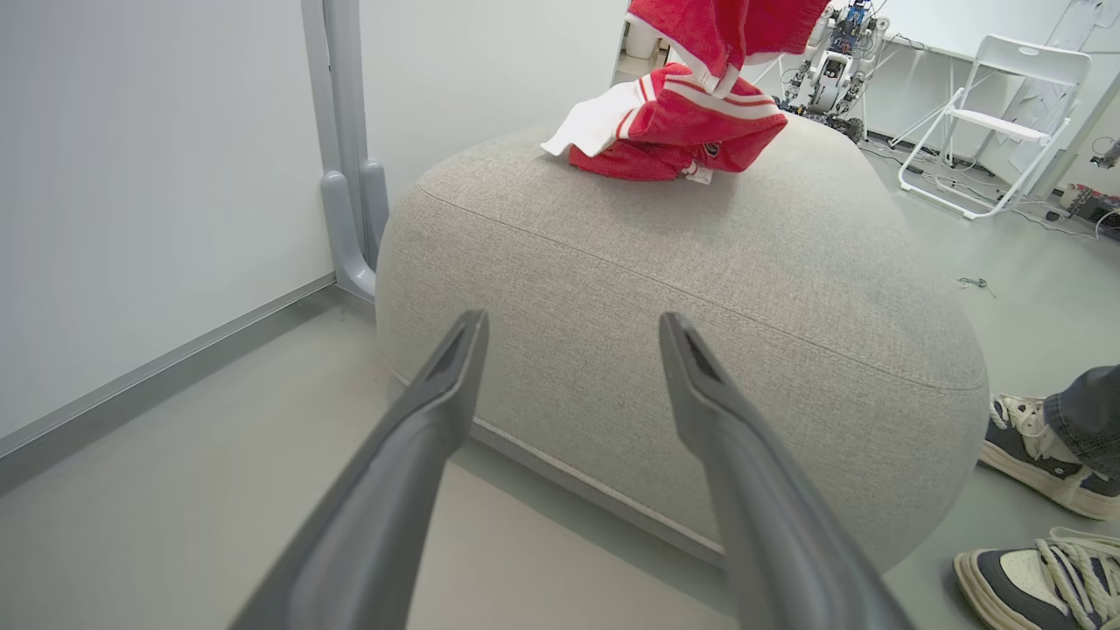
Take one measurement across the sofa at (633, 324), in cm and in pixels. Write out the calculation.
Physical size ~ 52.2 cm
Opposite edges: (376, 301), (983, 357)
Size in pixels = sqrt((983 - 376)**2 + (357 - 301)**2) = 610 px
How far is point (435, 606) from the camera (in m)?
0.40
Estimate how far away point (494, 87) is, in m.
0.83
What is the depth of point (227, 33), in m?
0.41
